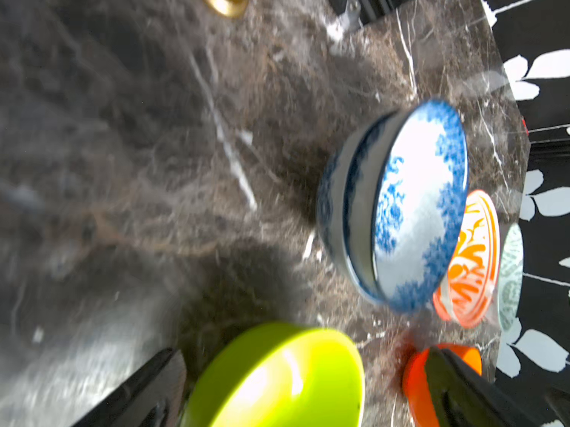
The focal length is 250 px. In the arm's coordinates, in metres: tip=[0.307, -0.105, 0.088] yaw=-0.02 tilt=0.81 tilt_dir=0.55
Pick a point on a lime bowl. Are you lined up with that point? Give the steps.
Lime bowl: pixel (279, 390)
Going straight down, the gripper lands at: (221, 301)
Gap right in the picture ≈ 0.034 m
Gap up in the picture ≈ -0.064 m
Picture right, in the arm's axes = (cos(yaw), sin(yaw)) = (cos(-0.02), sin(-0.02)) = (1.000, -0.020)
Picture up, in the arm's axes = (-sin(yaw), cos(yaw)) = (0.020, 1.000)
Move = gap right × picture right + gap up × picture up = 0.034 × (1.000, -0.020) + (-0.064) × (0.020, 1.000) = (0.033, -0.065) m
New position = tip + move = (0.307, -0.105) + (0.033, -0.065) = (0.340, -0.170) m
Length of the move = √(0.033² + (-0.065)²) = 0.073 m
Lined up (within 0.02 m)? 0.073 ≥ 0.02, so no
